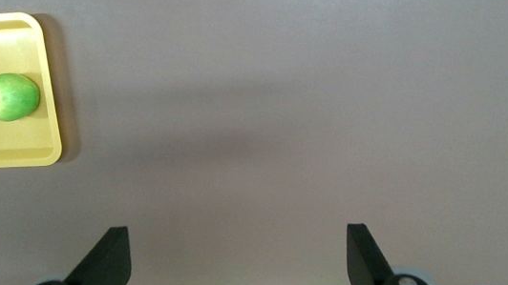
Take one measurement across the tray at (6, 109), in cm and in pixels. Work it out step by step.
True size ≈ 26.6 cm
Endpoints: (3, 14), (8, 166)
Size in pixels = sqrt((8 - 3)^2 + (166 - 14)^2) = 152 px
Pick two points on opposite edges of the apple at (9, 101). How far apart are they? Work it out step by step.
True size ≈ 7.6 cm
Endpoints: (9, 73), (9, 120)
Size in pixels = 120 - 73 = 47 px
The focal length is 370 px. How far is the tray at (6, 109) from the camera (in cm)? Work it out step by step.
Depth = focal length * true size / size in pixels = 370 * 26.6 / 152 = 64.8 cm
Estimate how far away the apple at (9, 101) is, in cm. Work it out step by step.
Depth = focal length * true size / size in pixels = 370 * 7.6 / 47 = 59.8 cm
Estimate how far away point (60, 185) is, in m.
0.682
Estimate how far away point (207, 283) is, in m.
0.703
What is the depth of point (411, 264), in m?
0.666
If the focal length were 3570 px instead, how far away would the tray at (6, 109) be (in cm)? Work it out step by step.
Depth = focal length * true size / size in pixels = 3570 * 26.6 / 152 = 624.8 cm
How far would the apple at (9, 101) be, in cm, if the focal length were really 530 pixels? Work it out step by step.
Depth = focal length * true size / size in pixels = 530 * 7.6 / 47 = 85.7 cm
